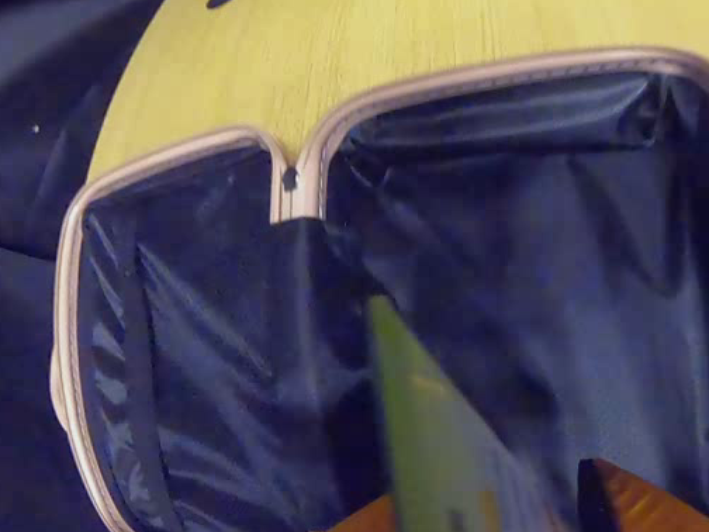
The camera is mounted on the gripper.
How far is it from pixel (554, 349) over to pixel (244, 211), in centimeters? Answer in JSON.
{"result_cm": 19.6}

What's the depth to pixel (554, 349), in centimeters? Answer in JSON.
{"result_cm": 21.8}

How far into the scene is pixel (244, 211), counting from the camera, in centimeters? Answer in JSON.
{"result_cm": 26.0}

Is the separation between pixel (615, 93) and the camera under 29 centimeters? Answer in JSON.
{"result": true}

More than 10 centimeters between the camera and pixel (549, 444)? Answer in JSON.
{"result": true}

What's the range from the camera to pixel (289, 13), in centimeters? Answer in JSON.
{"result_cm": 37.8}

